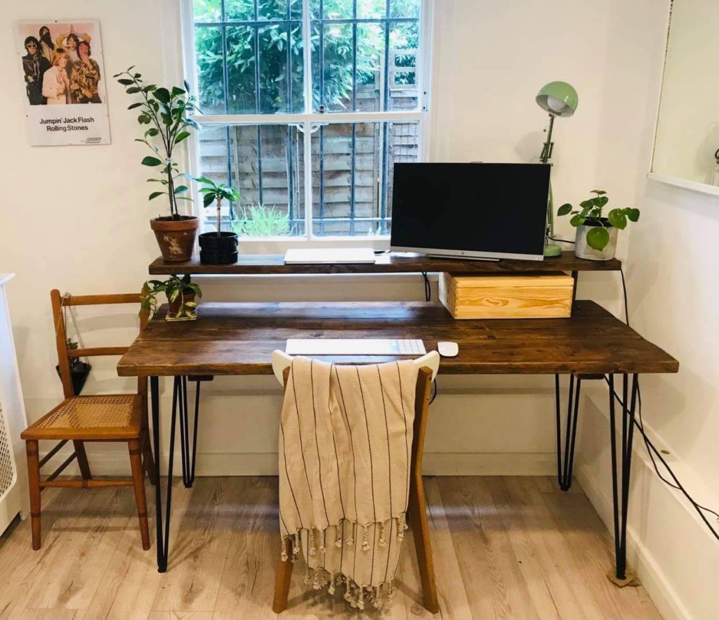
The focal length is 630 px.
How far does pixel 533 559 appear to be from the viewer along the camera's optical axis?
7.07 feet

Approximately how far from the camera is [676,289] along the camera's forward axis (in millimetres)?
2047

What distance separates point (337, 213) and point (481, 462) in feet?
3.90

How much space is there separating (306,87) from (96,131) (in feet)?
2.53

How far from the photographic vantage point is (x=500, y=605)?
1.95 metres

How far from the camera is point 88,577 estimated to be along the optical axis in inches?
81.4

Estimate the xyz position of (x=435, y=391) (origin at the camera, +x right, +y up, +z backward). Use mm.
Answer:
(293, -314, -2436)

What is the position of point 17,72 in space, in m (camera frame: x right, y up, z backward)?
(-1.19, 0.83, -2.22)

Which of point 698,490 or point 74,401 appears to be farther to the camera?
point 74,401

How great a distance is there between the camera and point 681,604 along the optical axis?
183 centimetres

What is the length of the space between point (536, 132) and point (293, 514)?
1.55m

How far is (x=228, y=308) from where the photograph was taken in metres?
2.27

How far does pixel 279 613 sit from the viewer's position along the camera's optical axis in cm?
191

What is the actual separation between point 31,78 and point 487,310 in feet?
5.83

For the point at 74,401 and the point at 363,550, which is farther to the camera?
the point at 74,401

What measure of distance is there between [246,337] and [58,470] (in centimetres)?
96

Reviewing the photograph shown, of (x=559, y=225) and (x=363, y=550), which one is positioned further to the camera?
(x=559, y=225)

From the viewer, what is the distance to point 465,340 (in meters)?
1.95

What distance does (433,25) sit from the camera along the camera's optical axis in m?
2.22

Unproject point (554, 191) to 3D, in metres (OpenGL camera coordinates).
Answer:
(0.72, 0.44, -2.36)

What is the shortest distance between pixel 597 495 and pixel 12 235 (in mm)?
2414
